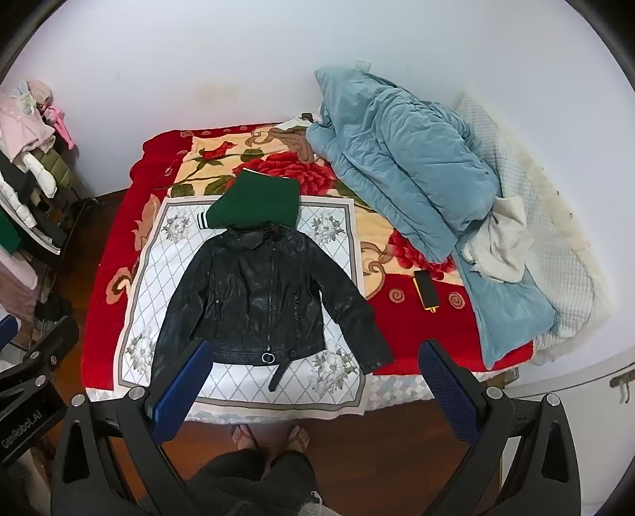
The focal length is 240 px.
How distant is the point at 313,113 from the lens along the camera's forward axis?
3.590 feet

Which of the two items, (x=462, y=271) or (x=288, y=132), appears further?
(x=288, y=132)

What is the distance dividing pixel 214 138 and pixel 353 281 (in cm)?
99.9

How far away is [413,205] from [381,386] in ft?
1.839

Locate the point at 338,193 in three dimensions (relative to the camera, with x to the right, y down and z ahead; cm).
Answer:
(9.8, -27.5, 88.7)

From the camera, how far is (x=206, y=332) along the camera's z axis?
0.590 metres

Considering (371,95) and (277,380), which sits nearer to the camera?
(277,380)

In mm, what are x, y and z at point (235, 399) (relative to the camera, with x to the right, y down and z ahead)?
(-188, 325, 522)

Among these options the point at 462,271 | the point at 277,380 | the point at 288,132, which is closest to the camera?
the point at 277,380

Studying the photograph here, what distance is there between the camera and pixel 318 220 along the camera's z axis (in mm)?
816

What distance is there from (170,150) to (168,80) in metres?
0.394

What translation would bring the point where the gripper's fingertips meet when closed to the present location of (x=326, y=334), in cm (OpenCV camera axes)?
(3.6, 13.7, 48.8)

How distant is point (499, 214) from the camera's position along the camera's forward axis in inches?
26.51

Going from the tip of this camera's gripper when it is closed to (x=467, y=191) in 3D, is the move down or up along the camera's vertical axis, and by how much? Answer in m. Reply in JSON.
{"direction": "up", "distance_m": 0.266}

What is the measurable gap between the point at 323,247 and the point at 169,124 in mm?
1144

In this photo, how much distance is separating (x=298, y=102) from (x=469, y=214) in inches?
38.03

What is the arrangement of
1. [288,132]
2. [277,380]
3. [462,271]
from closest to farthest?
[277,380], [462,271], [288,132]

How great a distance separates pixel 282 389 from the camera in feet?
1.756

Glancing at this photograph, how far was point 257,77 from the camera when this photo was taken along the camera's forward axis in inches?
35.27

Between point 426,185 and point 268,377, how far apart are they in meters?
0.712

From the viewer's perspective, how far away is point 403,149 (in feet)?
2.285

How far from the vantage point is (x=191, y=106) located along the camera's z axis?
3.194 ft

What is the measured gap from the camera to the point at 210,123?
1.091m

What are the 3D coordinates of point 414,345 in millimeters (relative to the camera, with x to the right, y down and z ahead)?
(289, 220, 623)

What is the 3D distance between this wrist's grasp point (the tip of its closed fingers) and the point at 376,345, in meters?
0.525

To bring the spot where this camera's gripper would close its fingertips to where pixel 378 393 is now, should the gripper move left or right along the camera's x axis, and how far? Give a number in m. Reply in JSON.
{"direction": "right", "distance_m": 0.178}
